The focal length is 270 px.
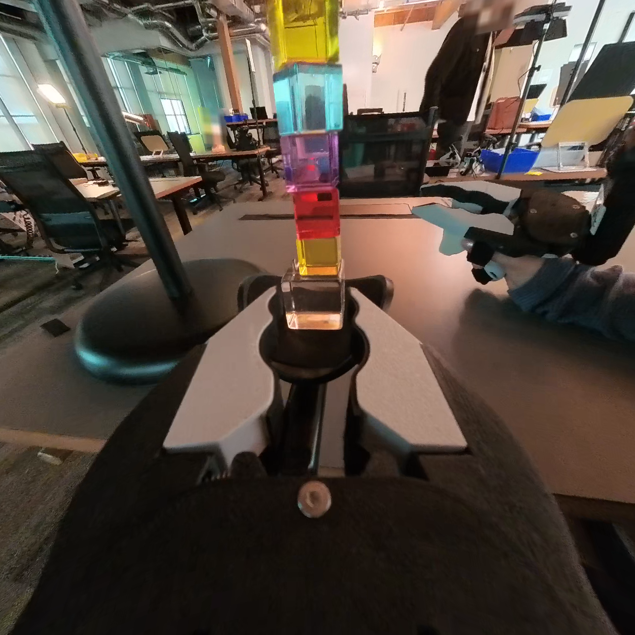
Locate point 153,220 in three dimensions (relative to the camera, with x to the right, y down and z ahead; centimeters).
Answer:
(-17.2, -10.2, 27.9)

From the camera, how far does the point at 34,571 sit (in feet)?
2.623

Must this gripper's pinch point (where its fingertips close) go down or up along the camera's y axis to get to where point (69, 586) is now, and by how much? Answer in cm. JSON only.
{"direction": "down", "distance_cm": 5.9}

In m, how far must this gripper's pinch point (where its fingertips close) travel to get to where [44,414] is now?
0.285

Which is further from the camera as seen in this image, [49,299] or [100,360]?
[49,299]

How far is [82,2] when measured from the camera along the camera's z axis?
14.622 ft

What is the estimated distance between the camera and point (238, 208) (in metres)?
0.787

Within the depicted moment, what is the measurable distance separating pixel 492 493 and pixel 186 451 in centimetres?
6.7

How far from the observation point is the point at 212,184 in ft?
12.617

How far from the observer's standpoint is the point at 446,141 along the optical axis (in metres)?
2.199

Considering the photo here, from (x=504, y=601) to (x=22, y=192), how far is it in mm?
2734

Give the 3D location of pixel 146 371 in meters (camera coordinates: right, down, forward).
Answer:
(-0.164, 0.052, 0.255)

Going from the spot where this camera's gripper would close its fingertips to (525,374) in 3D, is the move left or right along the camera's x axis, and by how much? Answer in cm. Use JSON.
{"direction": "right", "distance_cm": 19.0}

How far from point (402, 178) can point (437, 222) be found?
4.234 feet

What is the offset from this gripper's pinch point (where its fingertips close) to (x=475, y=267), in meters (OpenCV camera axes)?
(0.207, -0.050, 0.197)

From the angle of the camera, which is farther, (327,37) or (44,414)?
(44,414)

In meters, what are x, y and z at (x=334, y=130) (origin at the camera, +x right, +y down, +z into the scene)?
(0.006, -0.073, 0.103)

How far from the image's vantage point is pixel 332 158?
0.108 meters

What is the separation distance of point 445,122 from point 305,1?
2.723 metres

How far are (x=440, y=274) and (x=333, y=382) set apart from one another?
0.846ft

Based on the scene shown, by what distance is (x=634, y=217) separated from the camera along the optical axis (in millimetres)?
223

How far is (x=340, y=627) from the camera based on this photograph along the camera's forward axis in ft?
0.121

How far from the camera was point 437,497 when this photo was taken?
51mm

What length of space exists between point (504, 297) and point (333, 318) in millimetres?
313

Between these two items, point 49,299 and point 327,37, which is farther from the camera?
point 49,299

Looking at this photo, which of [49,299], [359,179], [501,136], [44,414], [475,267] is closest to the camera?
[44,414]

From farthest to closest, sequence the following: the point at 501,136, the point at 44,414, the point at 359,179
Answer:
the point at 501,136 > the point at 359,179 > the point at 44,414
